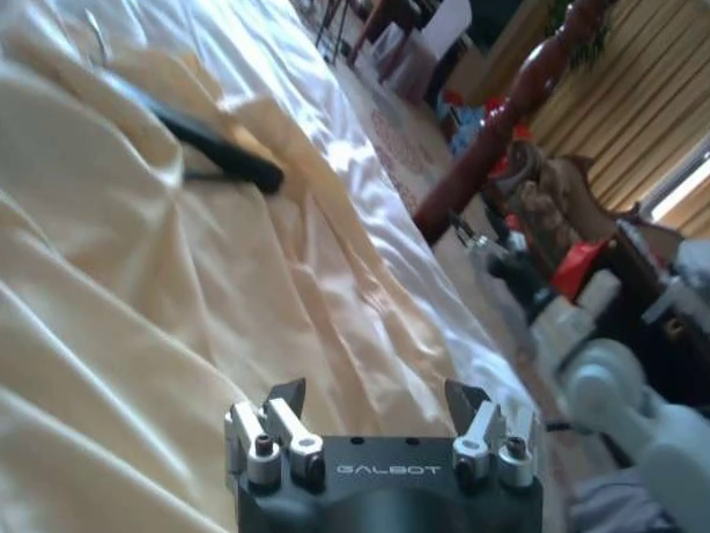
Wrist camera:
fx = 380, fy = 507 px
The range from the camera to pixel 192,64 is 0.57 m.
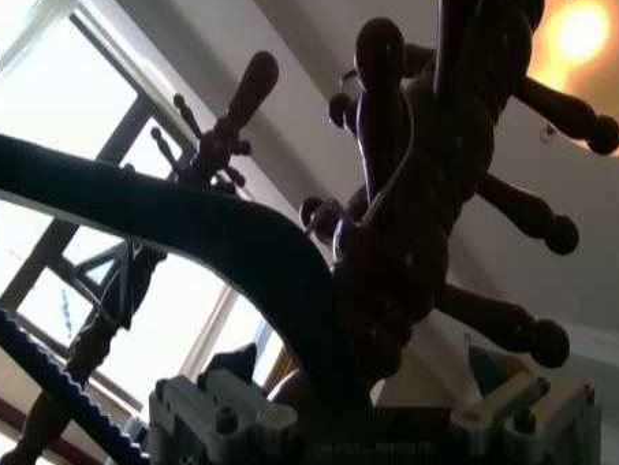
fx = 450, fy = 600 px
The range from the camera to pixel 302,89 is 2.85 m.
